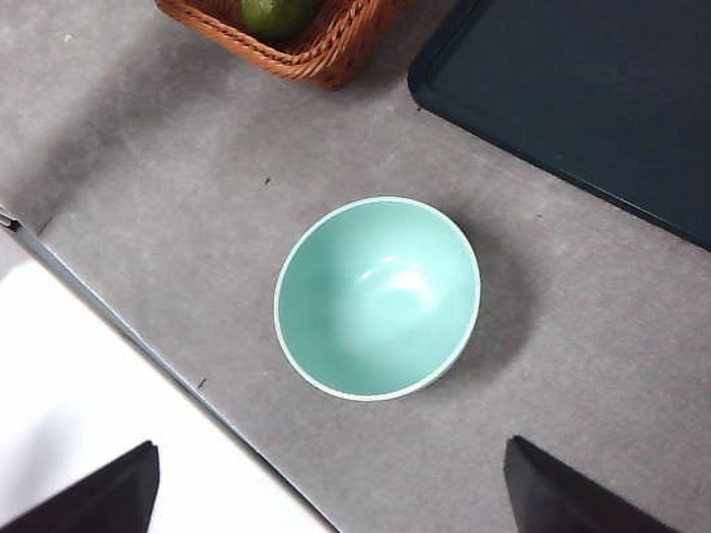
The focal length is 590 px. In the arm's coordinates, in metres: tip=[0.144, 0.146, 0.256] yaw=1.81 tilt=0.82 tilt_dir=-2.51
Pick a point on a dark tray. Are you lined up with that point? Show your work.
Dark tray: pixel (616, 95)
Where the gripper would land if lowered straight down: (493, 515)
Error right in the picture ≈ 0.098 m
Error up in the picture ≈ 0.248 m
Picture right, in the arm's axes = (cos(yaw), sin(yaw)) = (cos(1.81), sin(1.81)) = (-0.237, 0.972)
Picture up, in the arm's axes = (-sin(yaw), cos(yaw)) = (-0.972, -0.237)
Move = error right × picture right + error up × picture up = 0.098 × (-0.237, 0.972) + 0.248 × (-0.972, -0.237) = (-0.264, 0.036) m
Target = tip + move = (0.144, 0.146) + (-0.264, 0.036) = (-0.120, 0.182) m
Length of the move = √((-0.264)² + 0.036²) = 0.266 m
Lined up (within 0.02 m)? 0.266 ≥ 0.02, so no
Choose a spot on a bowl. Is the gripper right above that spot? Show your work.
Bowl: pixel (379, 284)
Where the gripper would land if lowered straight down: (493, 515)
Error right in the picture ≈ -0.060 m
Error up in the picture ≈ 0.144 m
Picture right, in the arm's axes = (cos(yaw), sin(yaw)) = (cos(1.81), sin(1.81)) = (-0.237, 0.972)
Picture up, in the arm's axes = (-sin(yaw), cos(yaw)) = (-0.972, -0.237)
Move = error right × picture right + error up × picture up = -0.060 × (-0.237, 0.972) + 0.144 × (-0.972, -0.237) = (-0.126, -0.092) m
Target = tip + move = (0.144, 0.146) + (-0.126, -0.092) = (0.018, 0.054) m
Length of the move = √((-0.126)² + (-0.092)²) = 0.156 m
Lined up (within 0.02 m)? 0.156 ≥ 0.02, so no
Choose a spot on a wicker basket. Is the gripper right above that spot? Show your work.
Wicker basket: pixel (329, 52)
Where the gripper would land if lowered straight down: (493, 515)
Error right in the picture ≈ -0.071 m
Error up in the picture ≈ 0.284 m
Picture right, in the arm's axes = (cos(yaw), sin(yaw)) = (cos(1.81), sin(1.81)) = (-0.237, 0.972)
Picture up, in the arm's axes = (-sin(yaw), cos(yaw)) = (-0.972, -0.237)
Move = error right × picture right + error up × picture up = -0.071 × (-0.237, 0.972) + 0.284 × (-0.972, -0.237) = (-0.259, -0.136) m
Target = tip + move = (0.144, 0.146) + (-0.259, -0.136) = (-0.115, 0.010) m
Length of the move = √((-0.259)² + (-0.136)²) = 0.293 m
Lined up (within 0.02 m)? 0.293 ≥ 0.02, so no
